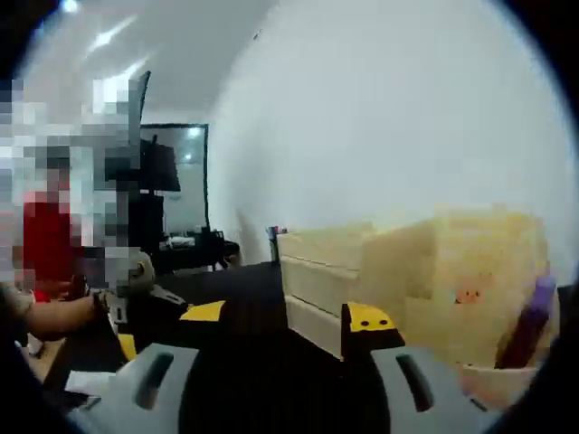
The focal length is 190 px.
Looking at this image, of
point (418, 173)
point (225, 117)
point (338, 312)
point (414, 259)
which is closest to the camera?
point (338, 312)

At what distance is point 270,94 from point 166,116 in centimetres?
206.4

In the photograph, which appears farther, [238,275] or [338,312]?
[238,275]

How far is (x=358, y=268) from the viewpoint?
0.479ft

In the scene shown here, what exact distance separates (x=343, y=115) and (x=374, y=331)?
0.53 meters

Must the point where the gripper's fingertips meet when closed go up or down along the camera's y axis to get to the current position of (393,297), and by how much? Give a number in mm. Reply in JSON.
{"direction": "down", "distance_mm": 34}

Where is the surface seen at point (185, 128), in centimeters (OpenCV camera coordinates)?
(-141.9, -120.4, 213.8)

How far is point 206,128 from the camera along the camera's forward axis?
2254 mm

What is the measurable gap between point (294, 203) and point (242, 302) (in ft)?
1.41

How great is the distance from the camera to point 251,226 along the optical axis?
109.6cm

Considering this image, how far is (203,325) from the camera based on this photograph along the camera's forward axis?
0.07 meters

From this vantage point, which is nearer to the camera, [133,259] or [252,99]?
[133,259]

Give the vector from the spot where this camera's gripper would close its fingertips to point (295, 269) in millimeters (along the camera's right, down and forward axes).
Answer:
(-3, 10, 102)

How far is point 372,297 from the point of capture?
0.500ft

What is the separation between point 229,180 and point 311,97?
3.361 feet

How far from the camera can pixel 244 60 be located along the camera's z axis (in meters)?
1.09

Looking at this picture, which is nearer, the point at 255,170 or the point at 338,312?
the point at 338,312

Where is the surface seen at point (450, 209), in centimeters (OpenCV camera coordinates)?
(30.6, -1.4, 26.6)

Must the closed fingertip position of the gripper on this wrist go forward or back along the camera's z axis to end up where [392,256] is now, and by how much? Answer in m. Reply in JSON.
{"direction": "forward", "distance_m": 0.042}

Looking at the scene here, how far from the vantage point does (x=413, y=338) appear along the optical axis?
15.0 cm

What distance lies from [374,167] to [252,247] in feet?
2.82

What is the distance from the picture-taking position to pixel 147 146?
0.83 metres

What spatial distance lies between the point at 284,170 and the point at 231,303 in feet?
1.79

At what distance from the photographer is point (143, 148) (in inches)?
31.53

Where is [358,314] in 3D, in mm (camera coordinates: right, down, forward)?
(40, 56, 93)

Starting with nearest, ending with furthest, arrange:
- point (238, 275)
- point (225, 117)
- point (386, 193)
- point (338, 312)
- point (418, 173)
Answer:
point (338, 312) < point (418, 173) < point (386, 193) < point (238, 275) < point (225, 117)

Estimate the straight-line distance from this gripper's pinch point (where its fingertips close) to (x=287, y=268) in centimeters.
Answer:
11.8
